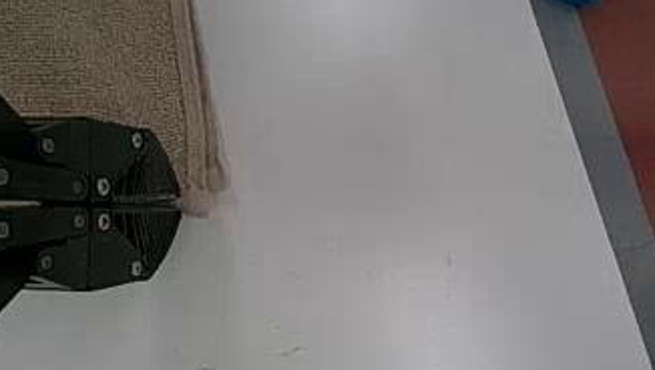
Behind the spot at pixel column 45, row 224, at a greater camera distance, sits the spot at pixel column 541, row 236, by 7 inches.
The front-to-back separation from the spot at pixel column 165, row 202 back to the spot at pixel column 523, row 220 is 5 inches.
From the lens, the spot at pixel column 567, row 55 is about 72 inches away.
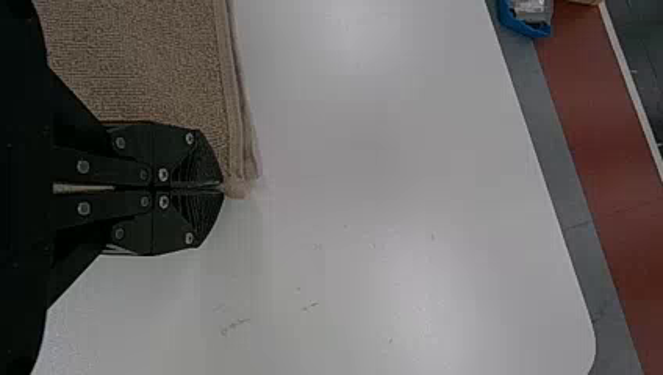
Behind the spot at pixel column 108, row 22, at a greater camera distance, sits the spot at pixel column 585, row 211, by 62 inches.
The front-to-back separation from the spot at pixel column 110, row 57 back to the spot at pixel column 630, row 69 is 84 inches.
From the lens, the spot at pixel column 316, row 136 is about 10 inches away.
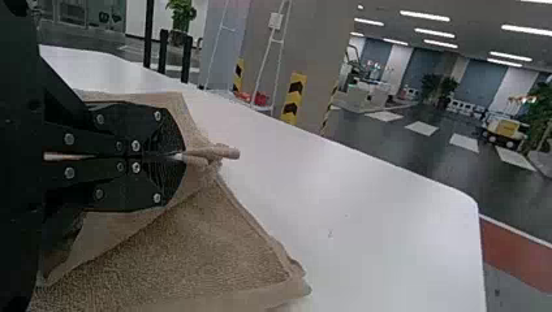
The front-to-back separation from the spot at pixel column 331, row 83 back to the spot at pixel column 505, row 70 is 256 inches.
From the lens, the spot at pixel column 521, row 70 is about 368 inches away.
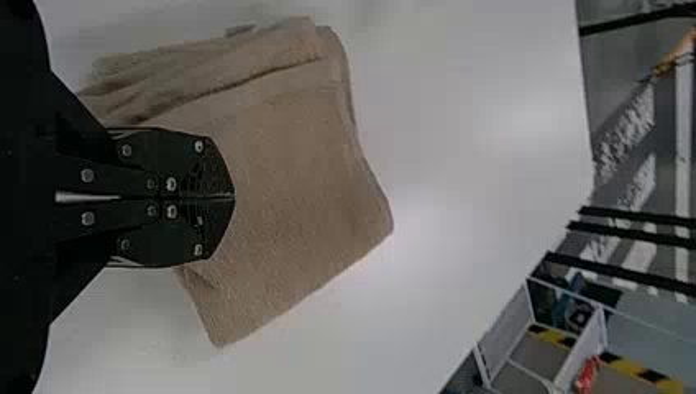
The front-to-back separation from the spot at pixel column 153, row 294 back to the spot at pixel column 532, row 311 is 82 inches.
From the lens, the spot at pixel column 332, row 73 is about 11 inches away.
